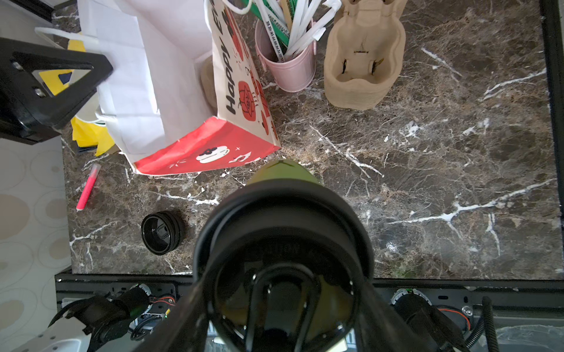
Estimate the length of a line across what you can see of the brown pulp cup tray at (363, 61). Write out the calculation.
True size ~ 10.5 cm
Edges: (326, 47), (403, 57)
Size in the image = sqrt((403 - 326)**2 + (57 - 47)**2) = 78 px
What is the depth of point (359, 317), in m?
0.082
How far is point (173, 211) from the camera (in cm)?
48.6
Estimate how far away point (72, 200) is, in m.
0.558
